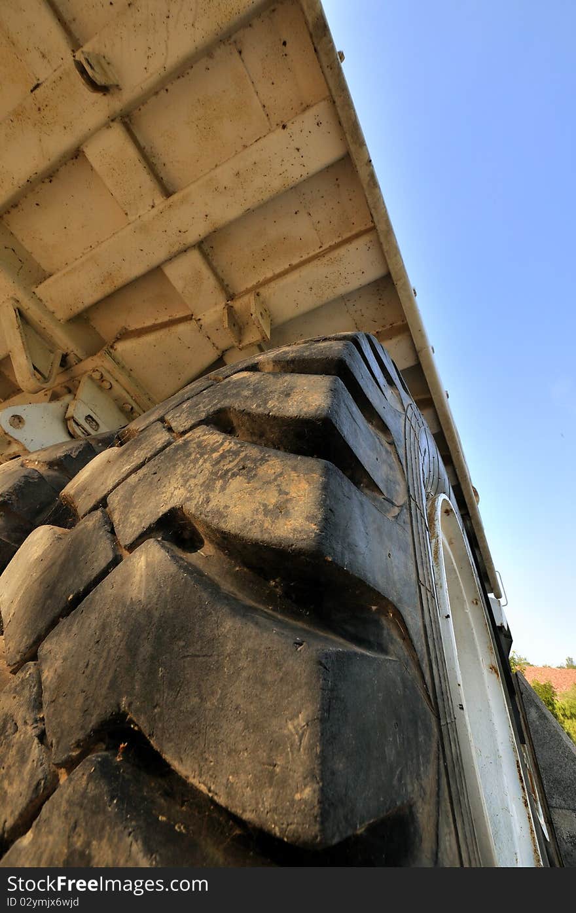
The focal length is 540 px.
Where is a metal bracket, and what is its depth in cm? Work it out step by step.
Location: (93, 410)
Endpoints: (76, 393), (114, 430)
Apparent span = √((114 - 76)² + (430 - 393)²) = 53 px
Actual span ≈ 17.0 cm
Distance = focal length · actual span / apparent span = 540 · 17.0 / 53 = 173.2 cm
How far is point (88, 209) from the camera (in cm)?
152.4
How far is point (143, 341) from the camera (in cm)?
172.9
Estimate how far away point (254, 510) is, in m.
0.66
